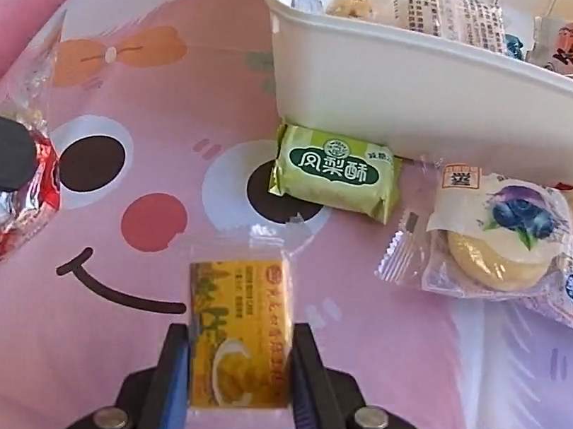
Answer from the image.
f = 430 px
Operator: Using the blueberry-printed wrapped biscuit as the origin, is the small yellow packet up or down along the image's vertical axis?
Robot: down
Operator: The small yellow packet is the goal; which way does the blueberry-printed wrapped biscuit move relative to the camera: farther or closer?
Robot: closer
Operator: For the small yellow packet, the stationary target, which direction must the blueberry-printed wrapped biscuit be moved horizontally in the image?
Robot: left
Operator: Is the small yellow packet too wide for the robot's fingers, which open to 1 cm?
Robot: yes
